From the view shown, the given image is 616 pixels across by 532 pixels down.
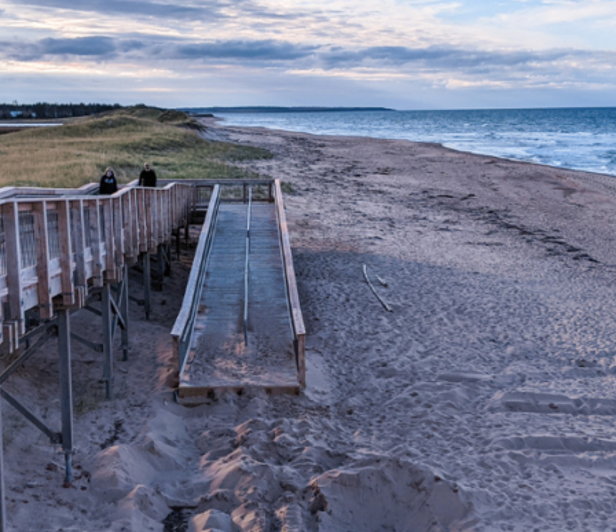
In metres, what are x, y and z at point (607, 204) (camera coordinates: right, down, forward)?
(14.46, -3.04, 40.54)

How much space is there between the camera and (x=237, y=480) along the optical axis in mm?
10073

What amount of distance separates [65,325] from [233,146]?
182 feet

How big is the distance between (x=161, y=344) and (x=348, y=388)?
481 centimetres

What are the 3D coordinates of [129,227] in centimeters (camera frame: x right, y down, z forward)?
(-337, -73, 1487)

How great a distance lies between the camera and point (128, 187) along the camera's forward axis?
15165 mm

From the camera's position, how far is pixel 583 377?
14.2 metres

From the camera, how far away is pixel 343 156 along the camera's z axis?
70.1 metres

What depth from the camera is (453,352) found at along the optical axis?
15.4 metres

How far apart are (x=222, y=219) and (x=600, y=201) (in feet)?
79.6

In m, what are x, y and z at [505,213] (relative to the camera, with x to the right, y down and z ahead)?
(8.68, -2.33, 36.49)

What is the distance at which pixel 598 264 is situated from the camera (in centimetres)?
2503

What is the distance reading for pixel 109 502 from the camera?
9.76 metres

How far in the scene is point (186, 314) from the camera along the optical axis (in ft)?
46.5

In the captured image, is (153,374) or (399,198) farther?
(399,198)

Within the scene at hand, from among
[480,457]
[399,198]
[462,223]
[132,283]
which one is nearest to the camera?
[480,457]

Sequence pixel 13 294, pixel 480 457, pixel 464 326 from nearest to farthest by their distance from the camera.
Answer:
pixel 13 294 → pixel 480 457 → pixel 464 326

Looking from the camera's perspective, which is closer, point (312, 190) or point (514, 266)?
point (514, 266)

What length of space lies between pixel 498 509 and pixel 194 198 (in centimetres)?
1921

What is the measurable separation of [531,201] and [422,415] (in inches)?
1220

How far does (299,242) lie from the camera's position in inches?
1034

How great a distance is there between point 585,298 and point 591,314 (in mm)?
1604

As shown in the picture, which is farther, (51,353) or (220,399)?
(51,353)
